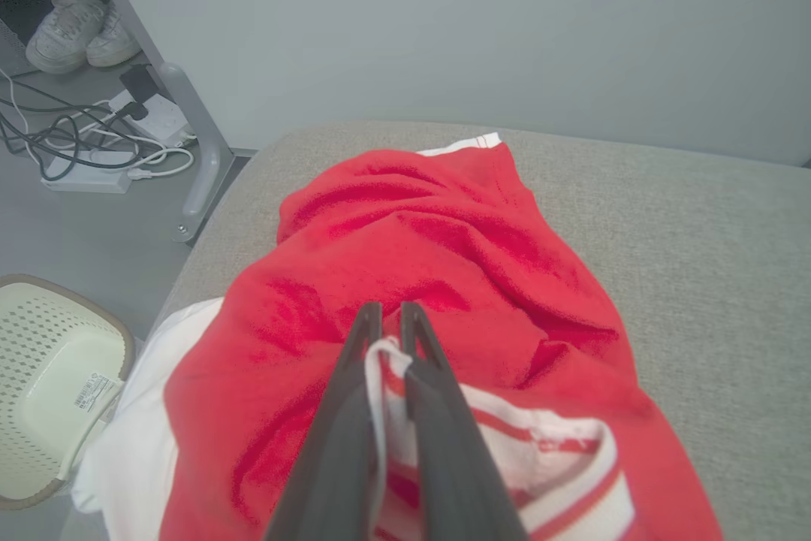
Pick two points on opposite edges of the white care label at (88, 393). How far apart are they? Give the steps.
Physical size ≈ 6.4 cm
Endpoints: (77, 405), (106, 376)
Apparent size = √((106 − 77)² + (405 − 376)²) = 41 px
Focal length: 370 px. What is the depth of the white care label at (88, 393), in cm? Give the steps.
Depth = focal length × physical size / apparent size = 370 × 6.4 / 41 = 57.8 cm
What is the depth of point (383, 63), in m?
0.478
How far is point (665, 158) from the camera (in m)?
0.253
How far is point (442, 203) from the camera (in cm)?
15.2
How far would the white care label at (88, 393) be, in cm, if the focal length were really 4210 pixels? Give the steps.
Depth = focal length × physical size / apparent size = 4210 × 6.4 / 41 = 657.2 cm
